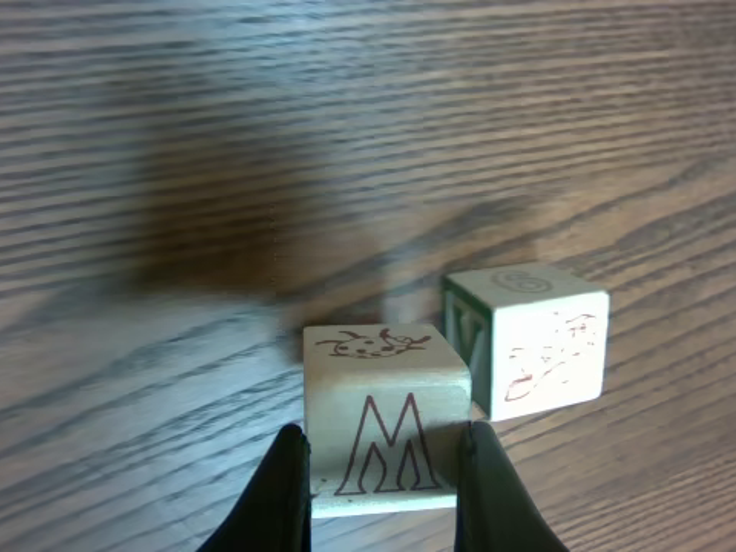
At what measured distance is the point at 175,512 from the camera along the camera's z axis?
137 millimetres

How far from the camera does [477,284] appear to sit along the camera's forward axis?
0.126 meters

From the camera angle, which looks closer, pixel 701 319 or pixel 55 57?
pixel 55 57

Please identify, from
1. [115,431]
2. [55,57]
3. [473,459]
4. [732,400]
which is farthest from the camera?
[732,400]

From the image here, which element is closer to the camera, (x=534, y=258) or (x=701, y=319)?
(x=534, y=258)

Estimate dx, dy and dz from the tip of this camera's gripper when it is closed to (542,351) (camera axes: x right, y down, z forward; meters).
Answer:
(0.040, -0.016, 0.021)

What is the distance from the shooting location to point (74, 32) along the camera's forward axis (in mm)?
101

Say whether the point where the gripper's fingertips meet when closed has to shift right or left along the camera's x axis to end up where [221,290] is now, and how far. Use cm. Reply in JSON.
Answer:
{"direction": "left", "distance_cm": 3.7}

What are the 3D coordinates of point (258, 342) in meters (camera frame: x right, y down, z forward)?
(-0.028, 0.017, 0.129)

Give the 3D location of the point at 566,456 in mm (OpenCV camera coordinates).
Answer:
(68, 62, 169)

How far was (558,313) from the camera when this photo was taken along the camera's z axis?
114 mm

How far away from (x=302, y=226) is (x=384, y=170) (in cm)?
2.5

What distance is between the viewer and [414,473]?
0.093 m

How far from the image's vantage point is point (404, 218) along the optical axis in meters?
0.130

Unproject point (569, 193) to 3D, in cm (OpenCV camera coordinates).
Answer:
(5.8, -2.3, 14.1)

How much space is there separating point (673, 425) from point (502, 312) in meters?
0.118

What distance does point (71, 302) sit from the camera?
0.377ft

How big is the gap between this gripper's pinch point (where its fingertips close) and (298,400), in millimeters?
46

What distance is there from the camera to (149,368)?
12.4cm

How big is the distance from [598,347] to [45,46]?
0.138 metres

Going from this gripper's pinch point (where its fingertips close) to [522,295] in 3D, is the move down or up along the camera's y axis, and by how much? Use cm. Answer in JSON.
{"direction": "up", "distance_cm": 2.9}

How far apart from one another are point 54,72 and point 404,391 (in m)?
0.095

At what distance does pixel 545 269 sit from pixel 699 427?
4.26 inches

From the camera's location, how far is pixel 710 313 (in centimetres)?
16.9

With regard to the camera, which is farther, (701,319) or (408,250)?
(701,319)

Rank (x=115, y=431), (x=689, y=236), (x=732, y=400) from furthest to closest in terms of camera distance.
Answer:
(x=732, y=400), (x=689, y=236), (x=115, y=431)

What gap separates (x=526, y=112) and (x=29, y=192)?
12.0cm
